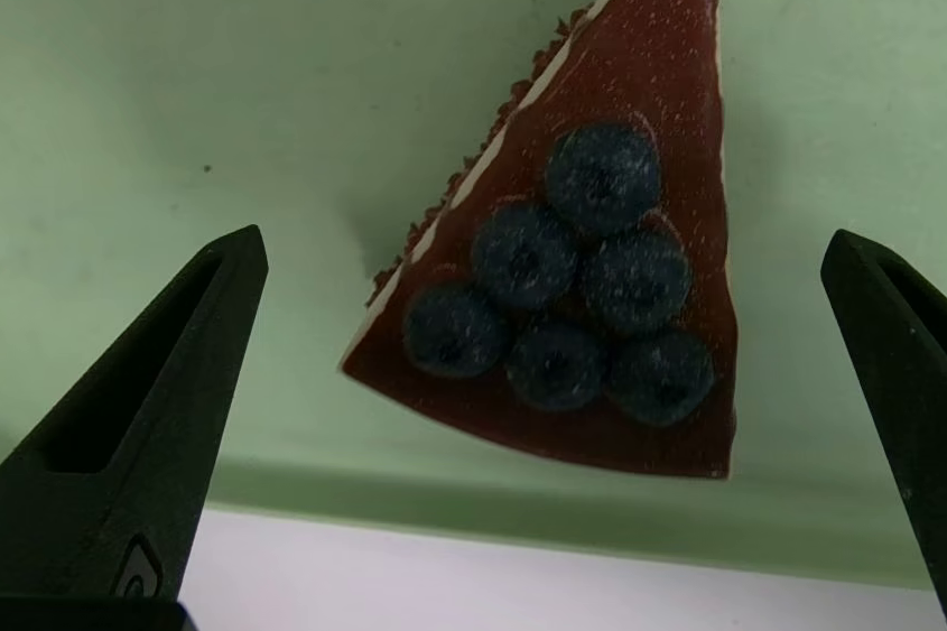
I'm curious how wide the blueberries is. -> 0.014m.
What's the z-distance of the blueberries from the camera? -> 0.110m.
